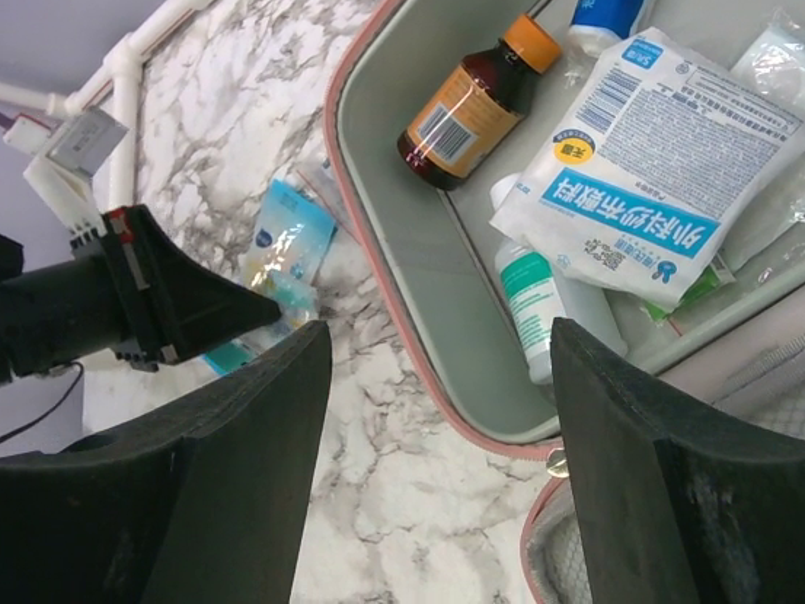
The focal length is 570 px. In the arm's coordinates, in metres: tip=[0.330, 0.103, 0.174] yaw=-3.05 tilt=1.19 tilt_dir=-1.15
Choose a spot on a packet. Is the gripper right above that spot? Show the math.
Packet: pixel (651, 166)
Spot straight below the gripper: (658, 349)
Gap right in the image ≈ 0.019 m
Gap up in the image ≈ 0.074 m
Image right, in the arm's axes = (cos(yaw), sin(yaw)) = (cos(-3.05), sin(-3.05)) = (-0.996, -0.091)
Image up, in the arm's axes = (-sin(yaw), cos(yaw)) = (0.091, -0.996)
Move = gap right × image right + gap up × image up = 0.019 × (-0.996, -0.091) + 0.074 × (0.091, -0.996) = (-0.012, -0.075) m
New position = tip + move = (0.330, 0.103) + (-0.012, -0.075) = (0.318, 0.028) m
Distance to move = √((-0.012)² + (-0.075)²) = 0.076 m
Lined up (within 0.02 m)? 0.076 ≥ 0.02, so no
